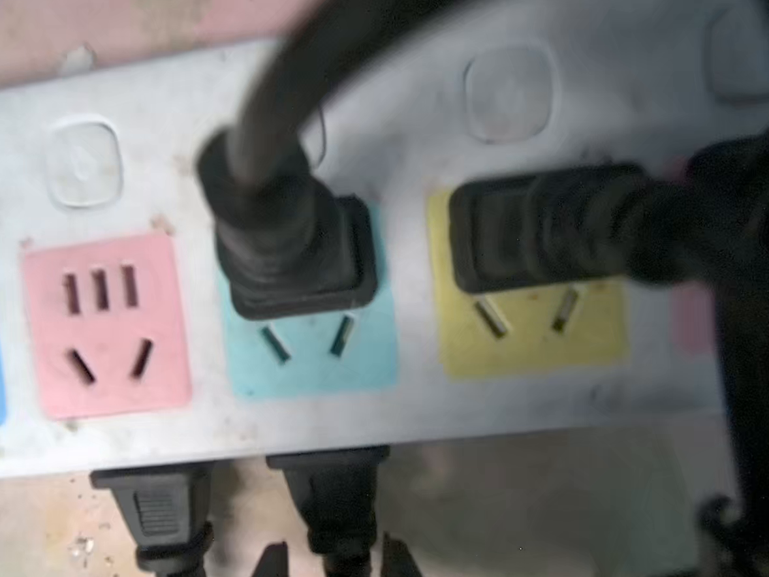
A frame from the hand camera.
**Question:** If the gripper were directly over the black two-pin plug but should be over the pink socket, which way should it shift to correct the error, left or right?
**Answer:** Left.

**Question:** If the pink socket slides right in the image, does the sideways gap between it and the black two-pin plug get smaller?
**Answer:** Yes.

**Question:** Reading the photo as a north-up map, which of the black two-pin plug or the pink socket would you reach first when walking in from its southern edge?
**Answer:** The black two-pin plug.

